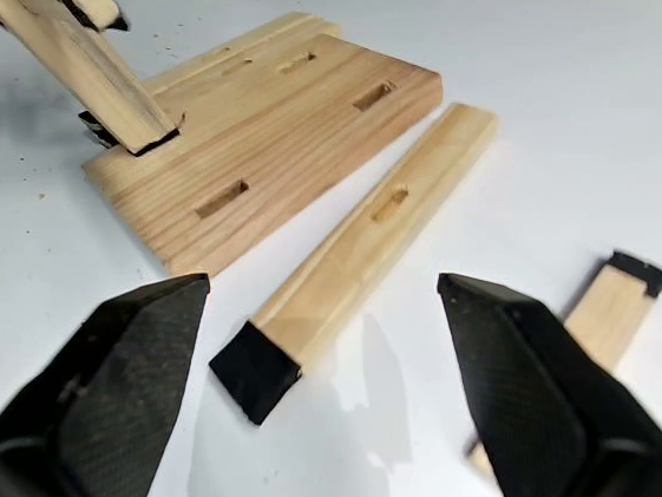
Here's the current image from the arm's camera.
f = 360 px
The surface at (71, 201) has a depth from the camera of 25 centimetres.
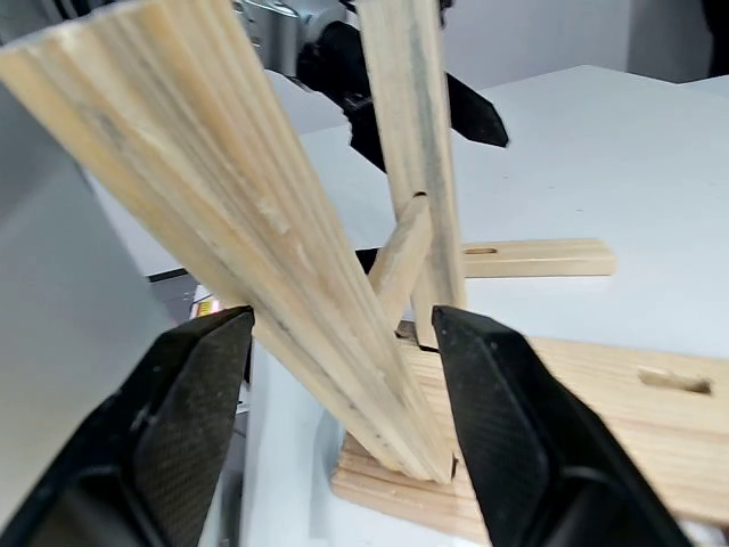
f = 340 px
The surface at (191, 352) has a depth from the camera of 7 centimetres.
